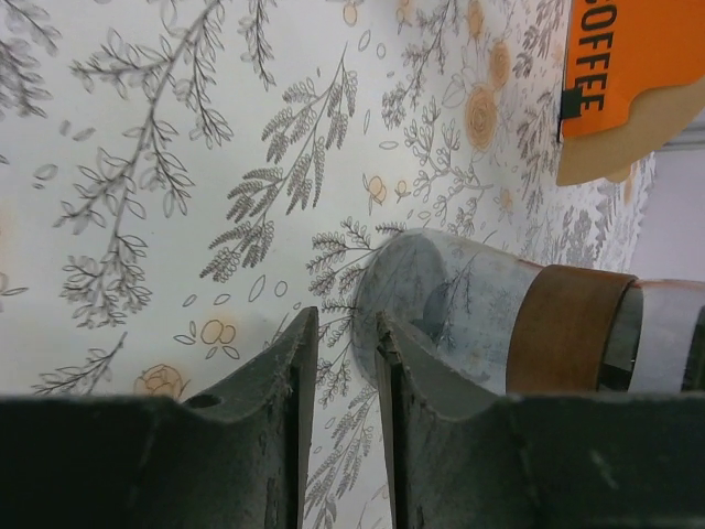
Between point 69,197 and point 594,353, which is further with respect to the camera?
point 594,353

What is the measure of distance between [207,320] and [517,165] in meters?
0.253

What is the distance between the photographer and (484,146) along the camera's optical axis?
10.79 inches

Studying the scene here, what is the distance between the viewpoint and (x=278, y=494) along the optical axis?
7.3 cm

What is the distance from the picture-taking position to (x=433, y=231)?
0.223 metres

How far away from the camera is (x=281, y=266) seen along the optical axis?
171 millimetres

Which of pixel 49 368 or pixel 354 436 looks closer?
pixel 49 368

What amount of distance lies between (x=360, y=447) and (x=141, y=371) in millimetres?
128

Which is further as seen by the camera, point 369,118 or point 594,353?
point 369,118

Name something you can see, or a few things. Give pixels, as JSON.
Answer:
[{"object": "glass server", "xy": [452, 310]}]

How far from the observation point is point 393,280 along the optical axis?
20.1cm

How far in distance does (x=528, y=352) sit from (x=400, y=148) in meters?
0.115

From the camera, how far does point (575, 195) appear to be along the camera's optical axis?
41.6 cm

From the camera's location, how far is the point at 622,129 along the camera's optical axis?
32.7 cm

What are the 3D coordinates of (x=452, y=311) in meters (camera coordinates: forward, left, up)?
(0.177, -0.042, -0.019)

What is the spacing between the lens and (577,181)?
1.152 feet

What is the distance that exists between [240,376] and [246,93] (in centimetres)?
10.4

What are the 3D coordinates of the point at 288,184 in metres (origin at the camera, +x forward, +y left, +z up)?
(0.168, 0.024, 0.032)
